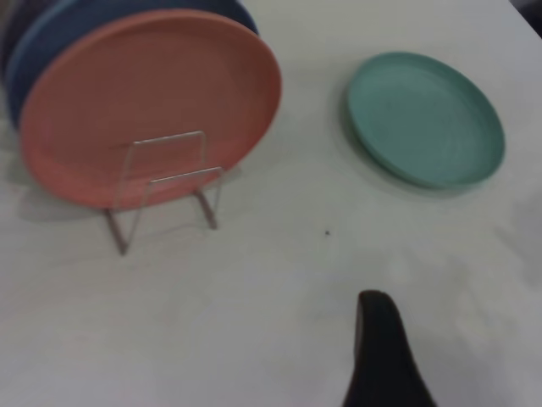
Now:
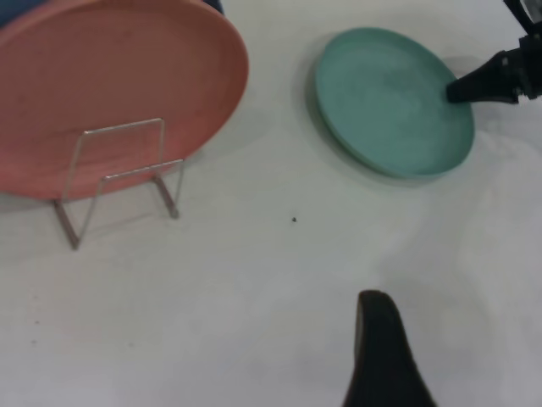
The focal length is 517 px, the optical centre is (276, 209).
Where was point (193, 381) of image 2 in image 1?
[229, 380]
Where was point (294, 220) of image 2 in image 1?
[326, 232]
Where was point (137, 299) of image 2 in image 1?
[178, 301]
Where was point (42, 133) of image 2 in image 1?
[98, 146]
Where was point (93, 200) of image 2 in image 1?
[140, 209]
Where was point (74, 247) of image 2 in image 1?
[123, 252]
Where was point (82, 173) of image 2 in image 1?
[131, 185]
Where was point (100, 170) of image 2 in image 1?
[147, 183]
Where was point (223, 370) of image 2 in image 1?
[257, 371]
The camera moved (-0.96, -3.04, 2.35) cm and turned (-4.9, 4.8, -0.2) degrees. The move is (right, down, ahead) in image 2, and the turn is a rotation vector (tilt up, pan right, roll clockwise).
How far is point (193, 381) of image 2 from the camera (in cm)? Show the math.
Match in image 1: (229, 380)
Lens distortion: small
With the camera's turn undone = (229, 380) rotated by (4.9, -4.8, 0.2) degrees = (186, 334)
Disparity in y = 334 - 381 = -47 px
Pixels from centre = 334 - 209 = 125 px
Depth = (focal length × move down - pixels from centre × move ahead) / disparity = (517 × (-3.04) - 125 × 2.35) / (-47) = (-1571.68 - 293.75) / (-47) = -1865.43 / (-47) = 39.7 cm
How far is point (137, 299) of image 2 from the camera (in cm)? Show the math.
Match in image 1: (178, 301)
Lens distortion: small
With the camera's turn undone = (178, 301) rotated by (4.9, -4.8, 0.2) degrees = (133, 257)
Disparity in y = 257 - 299 = -42 px
Pixels from centre = 257 - 209 = 48 px
Depth = (focal length × move down - pixels from centre × move ahead) / disparity = (517 × (-3.04) - 48 × 2.35) / (-42) = (-1571.68 - 112.8) / (-42) = -1684.48 / (-42) = 40.1 cm
